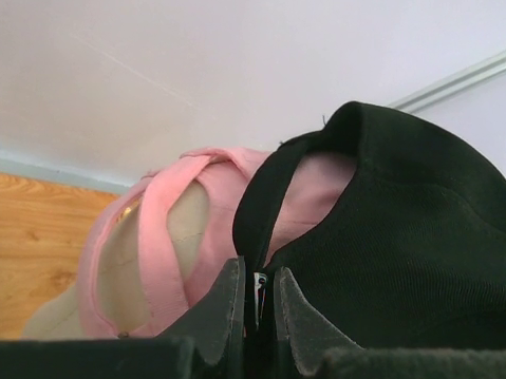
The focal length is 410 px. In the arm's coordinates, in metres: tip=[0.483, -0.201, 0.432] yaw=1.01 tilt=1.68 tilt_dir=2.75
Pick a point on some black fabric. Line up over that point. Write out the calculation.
Black fabric: pixel (428, 257)
Where the gripper would land: (173, 309)
Offset right in the picture ≈ 0.046 m
Offset up in the picture ≈ 0.022 m
Picture right, in the arm's axes = (cos(yaw), sin(yaw)) = (cos(1.01), sin(1.01)) = (0.532, 0.847)
Picture up, in the arm's axes = (-sin(yaw), cos(yaw)) = (-0.847, 0.532)
Move = offset right × picture right + offset up × picture up = 0.046 × (0.532, 0.847) + 0.022 × (-0.847, 0.532) = (0.006, 0.051) m
New position = tip + move = (0.483, -0.201) + (0.006, 0.051) = (0.489, -0.150) m
Distance to move = √(0.006² + 0.051²) = 0.051 m
Lined up before the move (within 0.02 m)? 0.051 ≥ 0.02, so no
